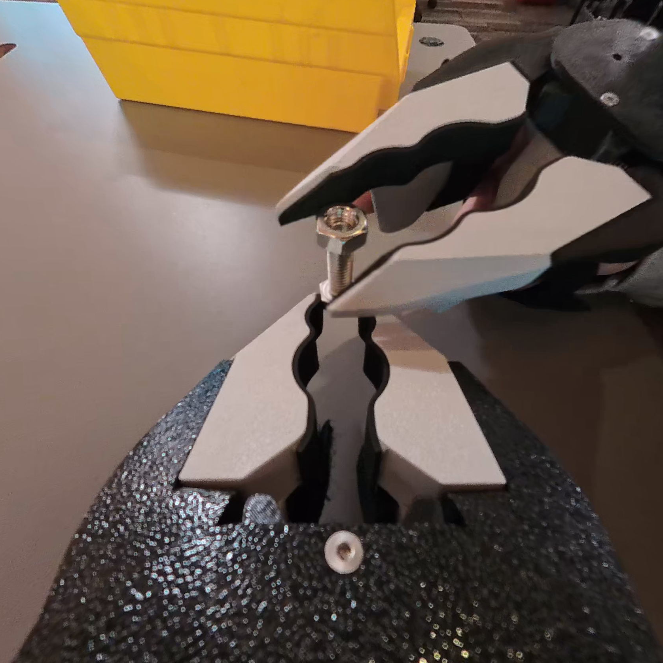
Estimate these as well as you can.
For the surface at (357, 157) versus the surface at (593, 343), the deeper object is the surface at (593, 343).
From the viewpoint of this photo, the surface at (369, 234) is 239 mm away.
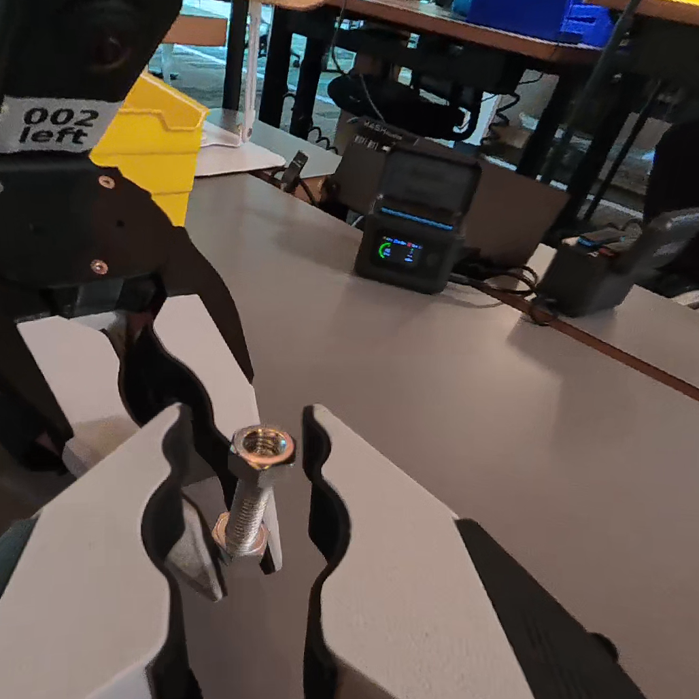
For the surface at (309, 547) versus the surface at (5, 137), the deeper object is the surface at (309, 547).
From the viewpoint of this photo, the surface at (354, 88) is 2602 mm away.
